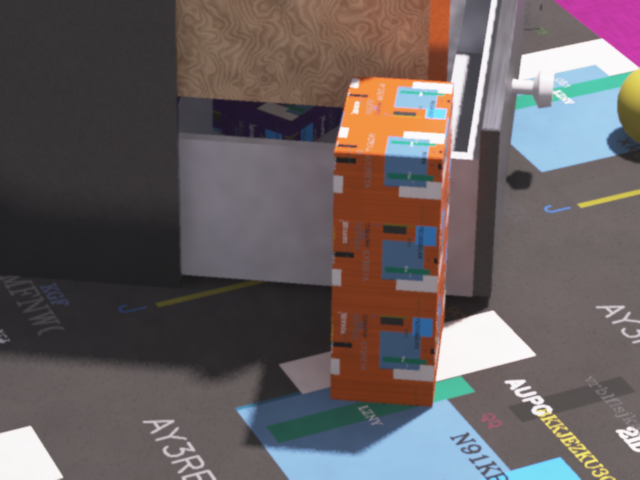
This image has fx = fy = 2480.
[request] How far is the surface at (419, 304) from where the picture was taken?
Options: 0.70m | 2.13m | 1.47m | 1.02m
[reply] 1.47m
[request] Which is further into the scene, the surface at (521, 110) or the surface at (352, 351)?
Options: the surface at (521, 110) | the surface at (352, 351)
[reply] the surface at (521, 110)
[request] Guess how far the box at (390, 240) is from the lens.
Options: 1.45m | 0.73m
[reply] 1.45m
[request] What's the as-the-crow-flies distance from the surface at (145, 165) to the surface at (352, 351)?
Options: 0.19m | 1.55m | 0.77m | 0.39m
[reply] 0.19m
